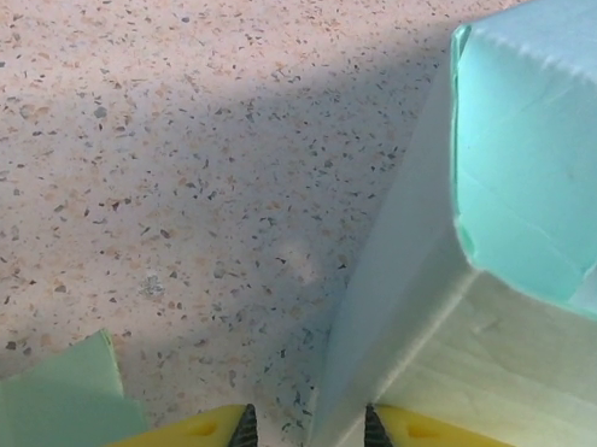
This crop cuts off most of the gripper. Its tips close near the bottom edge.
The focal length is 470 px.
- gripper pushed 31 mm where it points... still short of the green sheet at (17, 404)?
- No.
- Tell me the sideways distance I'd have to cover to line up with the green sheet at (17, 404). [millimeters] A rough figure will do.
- Left 75 mm.
